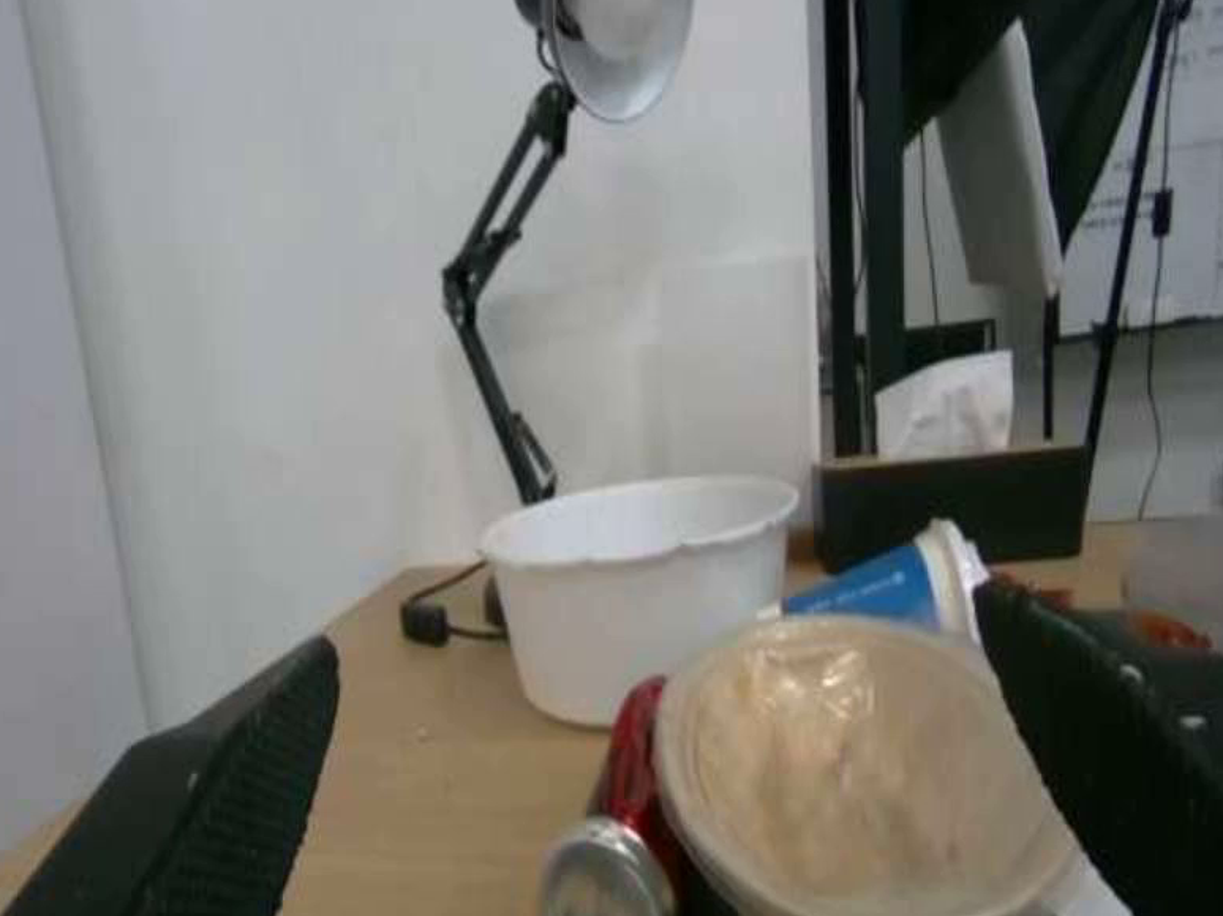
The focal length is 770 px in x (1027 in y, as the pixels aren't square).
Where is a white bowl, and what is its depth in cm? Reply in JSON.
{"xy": [640, 593], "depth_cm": 44.6}
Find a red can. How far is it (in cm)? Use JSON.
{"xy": [612, 877], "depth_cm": 27.1}
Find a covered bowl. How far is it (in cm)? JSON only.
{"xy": [857, 795], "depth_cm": 33.5}
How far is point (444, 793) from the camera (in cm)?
44.4
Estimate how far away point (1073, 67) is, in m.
1.158
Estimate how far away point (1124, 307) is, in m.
2.255
